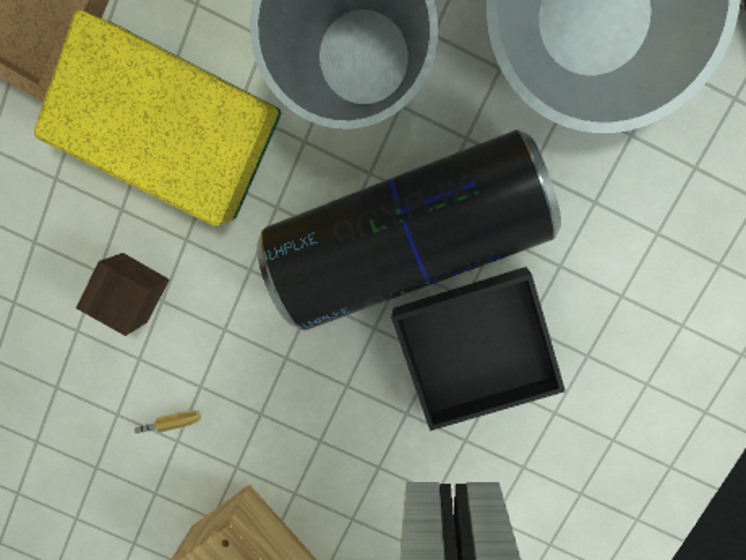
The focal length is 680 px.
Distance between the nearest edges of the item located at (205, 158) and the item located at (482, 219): 19 mm
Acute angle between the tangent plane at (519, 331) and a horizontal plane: 0 deg
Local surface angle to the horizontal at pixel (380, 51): 0 deg
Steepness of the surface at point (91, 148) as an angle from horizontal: 0 deg
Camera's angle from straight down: 12 deg
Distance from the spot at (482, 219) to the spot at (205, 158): 130 mm
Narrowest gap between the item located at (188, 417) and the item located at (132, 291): 52 mm
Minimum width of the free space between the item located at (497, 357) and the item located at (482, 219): 11 mm
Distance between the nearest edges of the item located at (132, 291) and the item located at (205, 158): 42 mm
